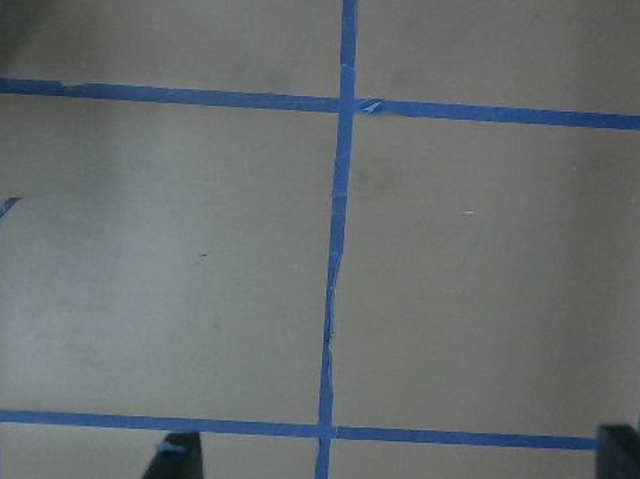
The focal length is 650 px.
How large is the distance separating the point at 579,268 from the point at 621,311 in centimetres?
4.5

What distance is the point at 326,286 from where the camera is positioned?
45.5 cm

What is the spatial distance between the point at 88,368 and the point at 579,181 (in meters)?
0.368

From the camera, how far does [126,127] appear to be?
0.434m

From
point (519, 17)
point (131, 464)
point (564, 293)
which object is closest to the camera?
point (519, 17)

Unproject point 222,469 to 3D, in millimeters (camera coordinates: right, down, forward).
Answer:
(-72, 170, 488)

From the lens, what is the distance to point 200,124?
1.420 feet

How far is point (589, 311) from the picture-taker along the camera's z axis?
453 mm

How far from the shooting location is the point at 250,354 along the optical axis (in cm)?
46.8

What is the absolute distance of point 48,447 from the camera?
0.487 metres

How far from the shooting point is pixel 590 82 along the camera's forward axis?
419 millimetres

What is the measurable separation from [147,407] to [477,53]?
0.339 meters

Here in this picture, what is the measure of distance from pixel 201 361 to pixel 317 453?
109mm

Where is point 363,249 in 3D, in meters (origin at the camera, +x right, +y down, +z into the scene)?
(0.030, 0.007, 0.449)

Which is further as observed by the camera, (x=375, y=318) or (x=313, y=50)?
(x=375, y=318)

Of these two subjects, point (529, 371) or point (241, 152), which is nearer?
point (241, 152)

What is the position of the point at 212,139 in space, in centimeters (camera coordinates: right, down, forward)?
(-7.2, -6.7, 43.5)

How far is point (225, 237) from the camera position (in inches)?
17.68

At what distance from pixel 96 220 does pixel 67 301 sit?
6.2 cm

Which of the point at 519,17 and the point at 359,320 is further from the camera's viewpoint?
the point at 359,320

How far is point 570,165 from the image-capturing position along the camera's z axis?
0.431m

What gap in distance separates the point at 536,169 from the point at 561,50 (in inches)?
3.13

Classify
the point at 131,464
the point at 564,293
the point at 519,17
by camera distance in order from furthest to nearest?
1. the point at 131,464
2. the point at 564,293
3. the point at 519,17
